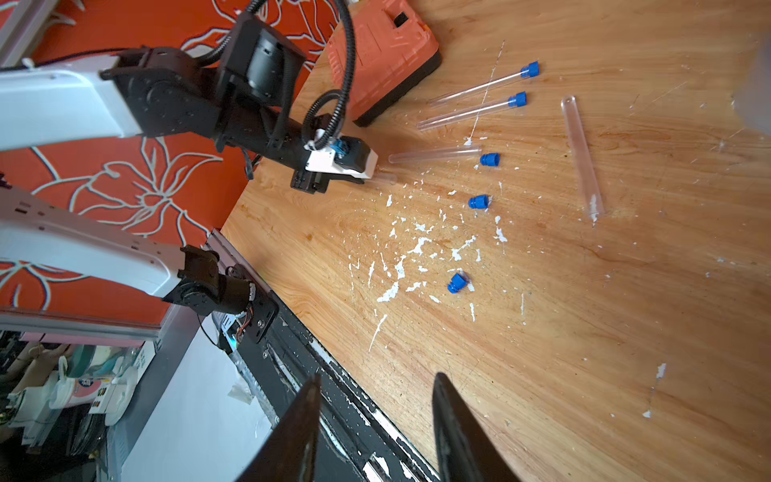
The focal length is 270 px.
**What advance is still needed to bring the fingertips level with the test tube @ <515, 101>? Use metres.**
0.333 metres

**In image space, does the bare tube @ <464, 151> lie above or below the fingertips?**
above

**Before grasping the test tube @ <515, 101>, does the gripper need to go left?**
no

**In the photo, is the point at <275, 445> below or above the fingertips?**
below

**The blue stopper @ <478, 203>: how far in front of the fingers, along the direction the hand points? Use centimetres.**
25.4 centimetres

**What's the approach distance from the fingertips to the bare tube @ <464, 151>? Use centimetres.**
32.5 centimetres

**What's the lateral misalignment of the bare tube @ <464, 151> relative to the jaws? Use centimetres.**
11.8 centimetres right

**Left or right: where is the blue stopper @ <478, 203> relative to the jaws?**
right

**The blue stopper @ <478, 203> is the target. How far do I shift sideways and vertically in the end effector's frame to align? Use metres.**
0.122 metres right, 0.029 metres down

